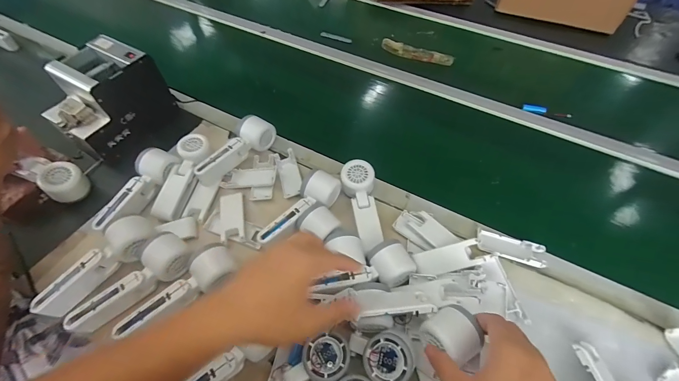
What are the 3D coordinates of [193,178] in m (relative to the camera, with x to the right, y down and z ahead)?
(-0.263, -0.022, 0.544)

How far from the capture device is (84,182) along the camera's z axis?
21.01 inches

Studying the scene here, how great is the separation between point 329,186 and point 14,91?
95.1cm

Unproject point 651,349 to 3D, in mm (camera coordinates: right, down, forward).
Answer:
(422, 215, 410)

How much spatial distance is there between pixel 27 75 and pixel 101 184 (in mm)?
552

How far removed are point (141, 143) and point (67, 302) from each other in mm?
320

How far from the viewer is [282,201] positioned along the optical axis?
568 millimetres

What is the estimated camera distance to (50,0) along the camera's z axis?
1120 mm

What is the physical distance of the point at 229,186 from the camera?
0.566 m

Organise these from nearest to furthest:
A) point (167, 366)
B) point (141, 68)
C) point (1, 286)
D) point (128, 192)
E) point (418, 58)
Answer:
point (167, 366) < point (1, 286) < point (128, 192) < point (141, 68) < point (418, 58)

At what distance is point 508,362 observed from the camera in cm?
28.5

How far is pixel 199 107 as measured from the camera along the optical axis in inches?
27.18

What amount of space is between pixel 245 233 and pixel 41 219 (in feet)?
1.229

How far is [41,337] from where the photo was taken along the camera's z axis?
55.5 cm

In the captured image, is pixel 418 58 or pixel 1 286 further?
pixel 418 58

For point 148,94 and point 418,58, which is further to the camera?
point 418,58

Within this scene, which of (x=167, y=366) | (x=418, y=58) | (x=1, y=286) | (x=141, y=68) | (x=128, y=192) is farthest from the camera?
(x=418, y=58)

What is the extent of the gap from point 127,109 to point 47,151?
0.160m

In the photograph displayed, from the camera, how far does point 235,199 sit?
53.7cm

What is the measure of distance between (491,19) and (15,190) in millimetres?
1283

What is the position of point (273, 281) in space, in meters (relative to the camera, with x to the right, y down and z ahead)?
(-0.066, 0.091, 0.303)

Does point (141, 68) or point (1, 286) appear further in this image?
point (141, 68)

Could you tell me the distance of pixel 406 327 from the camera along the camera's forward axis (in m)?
0.413
